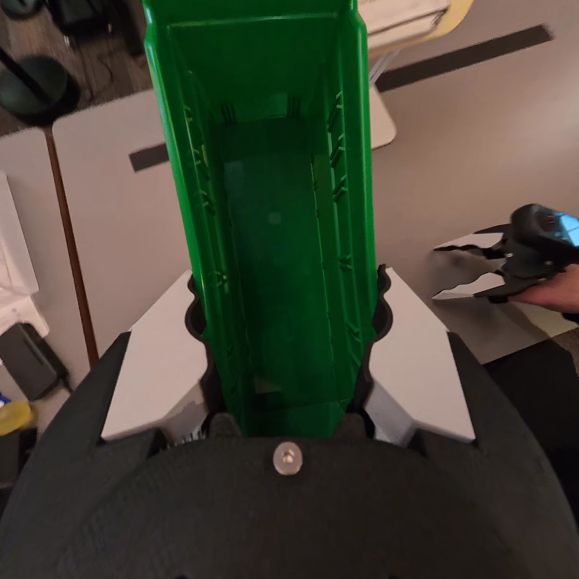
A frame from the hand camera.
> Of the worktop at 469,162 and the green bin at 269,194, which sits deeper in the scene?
The worktop
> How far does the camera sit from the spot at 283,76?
17.8 centimeters
